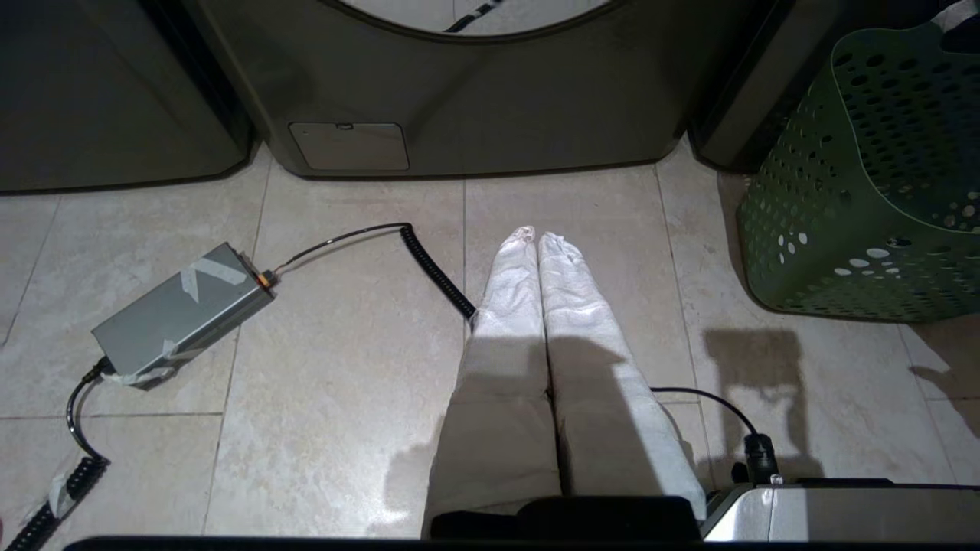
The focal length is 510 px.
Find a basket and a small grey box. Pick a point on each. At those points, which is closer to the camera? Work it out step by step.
Basket: pixel (859, 209), depth ≈ 50.8 cm
Small grey box: pixel (199, 304), depth ≈ 69.8 cm
Compare the depths: 50.8 < 69.8
Closer: basket
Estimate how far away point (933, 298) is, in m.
0.629
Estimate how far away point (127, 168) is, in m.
0.781
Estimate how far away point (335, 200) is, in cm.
82.9
